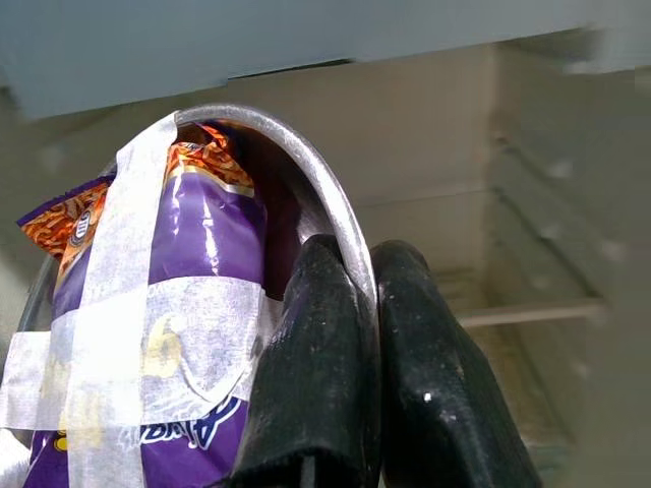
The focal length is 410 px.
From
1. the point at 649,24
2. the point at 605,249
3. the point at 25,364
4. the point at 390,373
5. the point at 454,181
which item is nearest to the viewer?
the point at 390,373

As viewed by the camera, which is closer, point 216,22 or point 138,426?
point 138,426

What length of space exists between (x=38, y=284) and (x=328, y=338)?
152 mm

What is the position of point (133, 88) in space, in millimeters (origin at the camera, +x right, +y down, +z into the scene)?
(-103, -81, 220)

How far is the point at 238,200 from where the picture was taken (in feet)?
0.385

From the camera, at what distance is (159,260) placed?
0.355 feet

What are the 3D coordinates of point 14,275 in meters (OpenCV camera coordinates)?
(-0.166, 0.019, 0.219)

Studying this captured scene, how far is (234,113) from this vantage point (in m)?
0.120

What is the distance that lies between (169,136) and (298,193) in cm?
4.5

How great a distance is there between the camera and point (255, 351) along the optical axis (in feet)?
0.317

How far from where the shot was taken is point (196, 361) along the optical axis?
96 mm

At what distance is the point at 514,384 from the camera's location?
0.419 meters

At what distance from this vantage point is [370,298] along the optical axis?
7.4 cm

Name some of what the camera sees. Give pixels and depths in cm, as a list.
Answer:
- glossy purple-and-orange snack packet (209, 232): 10.8 cm

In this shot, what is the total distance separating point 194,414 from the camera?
0.092 metres

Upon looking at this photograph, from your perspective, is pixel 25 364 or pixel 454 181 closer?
pixel 25 364

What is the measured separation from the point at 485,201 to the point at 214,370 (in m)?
0.468
